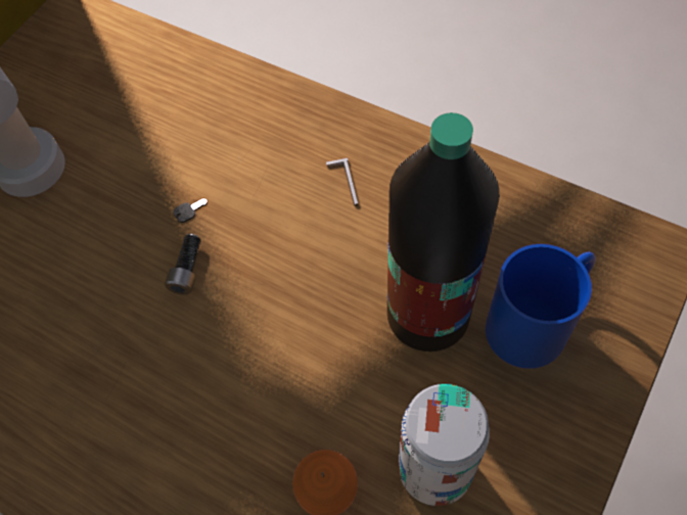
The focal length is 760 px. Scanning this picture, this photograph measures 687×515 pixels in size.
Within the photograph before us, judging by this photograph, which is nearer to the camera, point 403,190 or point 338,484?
point 403,190

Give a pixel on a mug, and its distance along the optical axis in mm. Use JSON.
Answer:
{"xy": [538, 295], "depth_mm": 811}

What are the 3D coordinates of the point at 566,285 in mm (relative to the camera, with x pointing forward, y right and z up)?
(758, 220, -28)

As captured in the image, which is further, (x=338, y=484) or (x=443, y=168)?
(x=338, y=484)

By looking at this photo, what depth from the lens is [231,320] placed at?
0.825 metres

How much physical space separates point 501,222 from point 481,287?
0.288ft

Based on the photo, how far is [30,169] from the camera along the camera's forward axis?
893 millimetres

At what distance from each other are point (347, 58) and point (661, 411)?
1.074 metres

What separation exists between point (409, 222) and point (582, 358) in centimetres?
29.9

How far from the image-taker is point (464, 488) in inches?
27.13

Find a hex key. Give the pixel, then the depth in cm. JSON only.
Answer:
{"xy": [349, 178], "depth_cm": 90.2}

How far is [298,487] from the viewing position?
2.266 feet

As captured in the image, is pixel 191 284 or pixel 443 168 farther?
pixel 191 284

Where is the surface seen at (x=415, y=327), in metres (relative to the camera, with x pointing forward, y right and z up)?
(0.752, 0.071, -0.069)

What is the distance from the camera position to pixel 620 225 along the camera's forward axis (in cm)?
86.2

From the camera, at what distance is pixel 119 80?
1.002 m

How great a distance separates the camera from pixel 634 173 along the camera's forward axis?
169.1cm

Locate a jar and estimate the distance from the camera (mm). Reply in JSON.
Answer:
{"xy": [442, 443], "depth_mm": 599}

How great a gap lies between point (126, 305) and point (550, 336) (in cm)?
45.0

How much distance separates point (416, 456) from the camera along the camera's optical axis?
61.3cm
